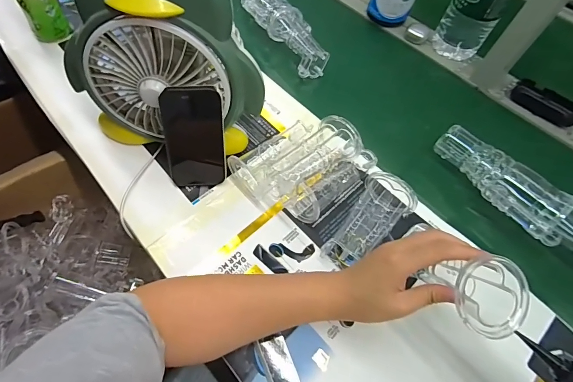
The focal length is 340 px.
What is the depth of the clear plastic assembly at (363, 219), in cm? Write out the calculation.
Opposite edges: (399, 178), (339, 268)
True span ≈ 14.3 cm
Span in the image = √((399 − 339)² + (268 − 178)²) = 108 px
Depth = focal length × true span / span in the image = 340 × 14.3 / 108 = 45.0 cm
